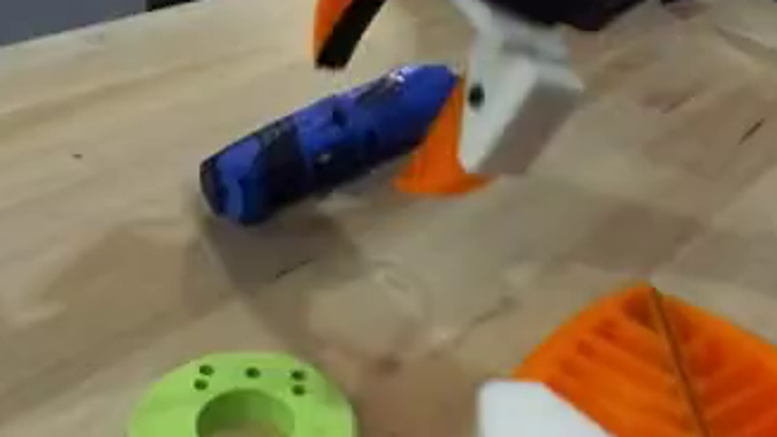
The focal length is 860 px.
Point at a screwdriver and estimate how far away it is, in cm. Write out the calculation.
Location: (329, 141)
Endpoints: (316, 103), (351, 181)
Size in the image = √((351 − 316)² + (181 − 103)²) = 85 px
True size ≈ 5.0 cm
Depth = focal length × true size / size in the image = 860 × 5.0 / 85 = 50.6 cm
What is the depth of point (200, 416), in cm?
34.6
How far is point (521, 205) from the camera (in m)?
0.54
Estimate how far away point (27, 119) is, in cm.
53.8
